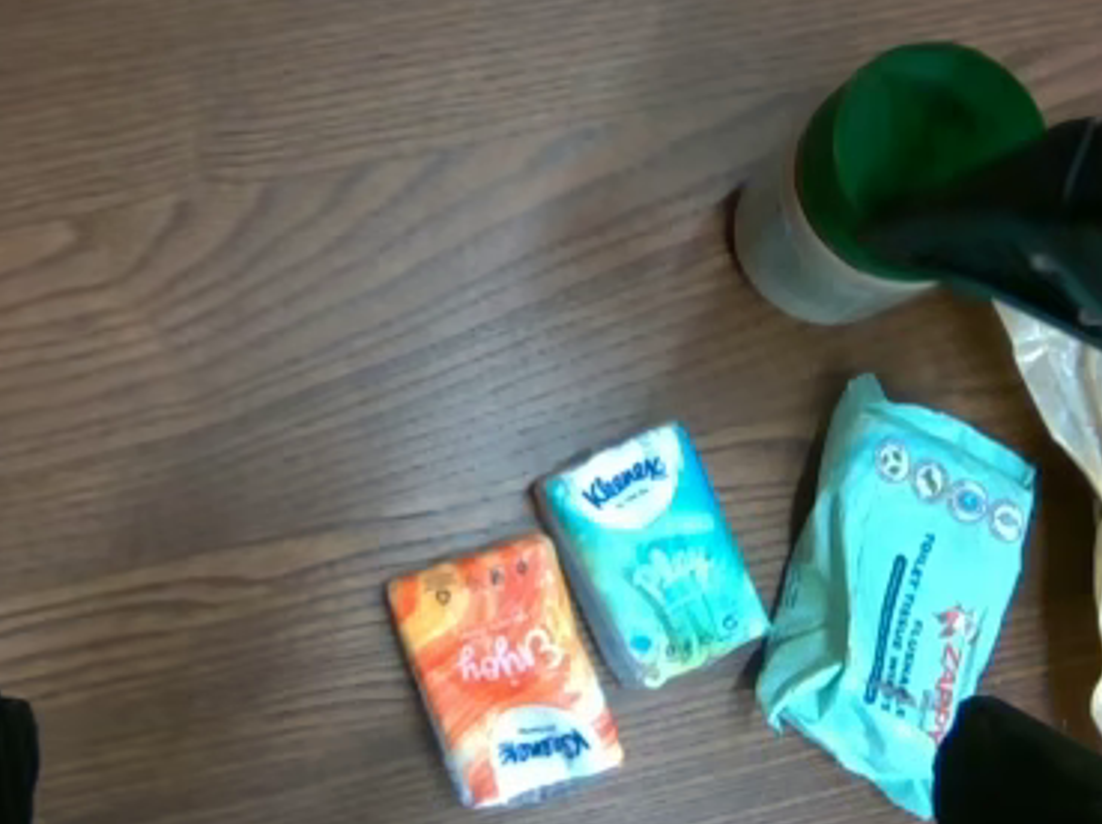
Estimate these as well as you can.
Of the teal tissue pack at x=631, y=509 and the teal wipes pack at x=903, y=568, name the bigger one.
the teal wipes pack
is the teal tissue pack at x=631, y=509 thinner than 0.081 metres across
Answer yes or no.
yes
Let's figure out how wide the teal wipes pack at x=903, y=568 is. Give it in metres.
about 0.070 metres
